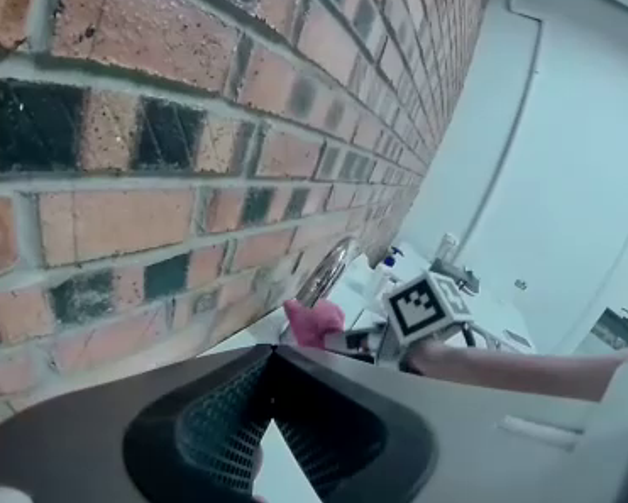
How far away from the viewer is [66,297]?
0.402 feet

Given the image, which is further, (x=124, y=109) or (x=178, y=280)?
(x=178, y=280)

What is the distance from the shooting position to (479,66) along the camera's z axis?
1193 mm

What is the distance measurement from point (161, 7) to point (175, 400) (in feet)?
0.575

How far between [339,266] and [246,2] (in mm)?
252

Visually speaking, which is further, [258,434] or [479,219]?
[479,219]

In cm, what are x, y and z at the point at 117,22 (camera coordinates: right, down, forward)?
(-8.9, -10.9, 7.1)

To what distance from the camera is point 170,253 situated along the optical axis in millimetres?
186

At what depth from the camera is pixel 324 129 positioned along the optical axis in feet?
0.925

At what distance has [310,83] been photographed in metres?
0.216

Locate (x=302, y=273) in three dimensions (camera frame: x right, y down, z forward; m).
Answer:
(-0.022, 0.042, 0.487)

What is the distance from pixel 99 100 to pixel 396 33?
1.325 ft

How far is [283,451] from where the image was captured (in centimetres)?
31.0

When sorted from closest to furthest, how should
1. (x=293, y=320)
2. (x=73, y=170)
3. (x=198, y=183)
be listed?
(x=73, y=170)
(x=198, y=183)
(x=293, y=320)

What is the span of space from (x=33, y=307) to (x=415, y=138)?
879mm

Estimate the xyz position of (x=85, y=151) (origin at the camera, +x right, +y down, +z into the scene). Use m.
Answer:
(-0.117, -0.051, 0.094)

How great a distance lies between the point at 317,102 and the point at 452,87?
42.10 inches

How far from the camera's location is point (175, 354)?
0.271 m

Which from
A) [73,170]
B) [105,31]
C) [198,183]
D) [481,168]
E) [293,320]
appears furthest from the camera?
[481,168]

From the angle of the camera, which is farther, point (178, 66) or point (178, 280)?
point (178, 280)

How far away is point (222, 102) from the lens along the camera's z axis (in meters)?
0.151

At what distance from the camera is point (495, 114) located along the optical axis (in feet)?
4.046

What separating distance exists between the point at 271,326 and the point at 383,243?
904 mm
